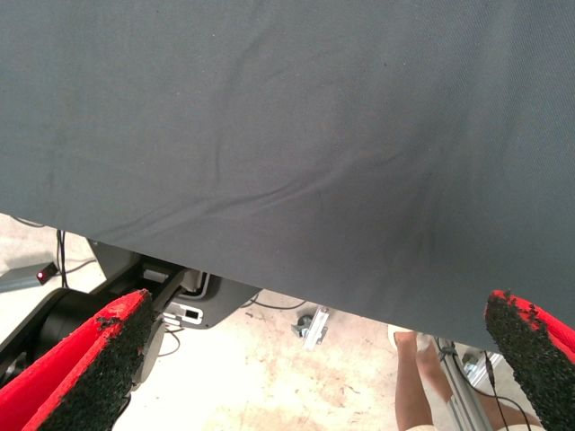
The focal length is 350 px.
Tell which is farther away: the spot at 429,282 or the spot at 438,51. Reply in plain English. I'd go with the spot at 429,282.
distance from the spot at 446,59 to the spot at 269,181? Reply in plain English. Close to 13.6 cm.
Ranking the spot at 269,181 and the spot at 446,59 by distance from the camera, which comes out farther? Reply in plain English. The spot at 269,181 is further away.
I want to know how far the spot at 84,303 is from the camera. Reply in plain English. It's about 53.5 cm away.
Please tell me the depth of the spot at 122,158 as seen from the camera. Reply in plain English. 24.6 cm.
How far into the scene is the spot at 508,244, counting from the camera? Reply in plain English. 25.6 cm.
How long would a straight line from the spot at 438,51 to the spot at 84,303 be? Reply in plain English. Around 58.2 cm.
The spot at 508,244 and the spot at 122,158: distance? Reply in plain English. My estimate is 29.1 cm.
